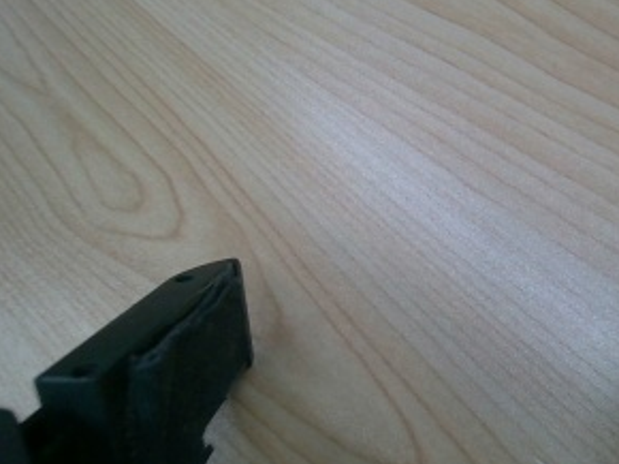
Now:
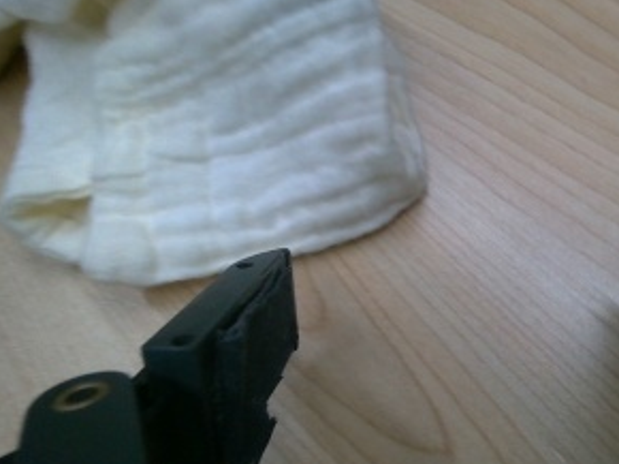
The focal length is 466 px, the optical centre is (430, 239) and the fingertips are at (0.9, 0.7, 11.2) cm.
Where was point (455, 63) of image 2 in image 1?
[418, 48]
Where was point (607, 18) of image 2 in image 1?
[574, 1]
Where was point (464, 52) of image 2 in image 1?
[427, 37]
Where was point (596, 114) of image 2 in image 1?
[568, 99]
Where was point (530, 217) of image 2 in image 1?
[503, 208]
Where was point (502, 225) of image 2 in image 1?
[473, 218]
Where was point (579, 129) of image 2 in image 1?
[551, 115]
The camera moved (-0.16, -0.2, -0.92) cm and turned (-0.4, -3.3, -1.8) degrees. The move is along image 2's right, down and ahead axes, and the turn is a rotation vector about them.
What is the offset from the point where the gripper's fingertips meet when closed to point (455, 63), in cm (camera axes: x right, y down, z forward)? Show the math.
Match in image 1: (418, 48)
Lens distortion: small
Without the rotation = (418, 48) rotated by (0.4, 3.3, 1.8) degrees = (451, 44)
Shift in y = 44 − 63 = -19 px
Pixels from centre = 44 − 239 = -195 px
Depth = (focal length × move down − pixels from centre × move ahead) ÷ shift = (466 × (-0.2) − (-195) × (-0.92)) ÷ (-19) = (-93.2 − 179.4) ÷ (-19) = -272.6 ÷ (-19) = 14.3 cm
Right of the camera = (x − centre x) × depth ÷ focal length = (455 − 430) × 14.3 ÷ 466 = 0.8 cm
Down from the camera = (y − centre y) × depth ÷ focal length = (63 − 239) × 14.3 ÷ 466 = -5.4 cm
Offset = (right, down, depth) − fingertips = (0.8, -5.4, 14.3) − (0.9, 0.7, 11.2) = (-0.1, -6.1, 3.1) cm
Between the fingers? no
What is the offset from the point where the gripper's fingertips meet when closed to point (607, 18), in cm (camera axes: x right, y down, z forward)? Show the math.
Match in image 1: (574, 1)
Lens distortion: small
Without the rotation = (574, 1) rotated by (0.4, 3.3, 1.8) degrees = (612, -3)
Shift in y = -3 − 18 = -21 px
Pixels from centre = -3 − 239 = -242 px
Depth = (focal length × move down − pixels from centre × move ahead) ÷ shift = (466 × (-0.2) − (-242) × (-0.92)) ÷ (-21) = (-93.2 − 222.64) ÷ (-21) = -315.84 ÷ (-21) = 15.0 cm
Right of the camera = (x − centre x) × depth ÷ focal length = (607 − 430) × 15.0 ÷ 466 = 5.7 cm
Down from the camera = (y − centre y) × depth ÷ focal length = (18 − 239) × 15.0 ÷ 466 = -7.1 cm
Offset = (right, down, depth) − fingertips = (5.7, -7.1, 15.0) − (0.9, 0.7, 11.2) = (4.8, -7.8, 3.8) cm
Between the fingers? no
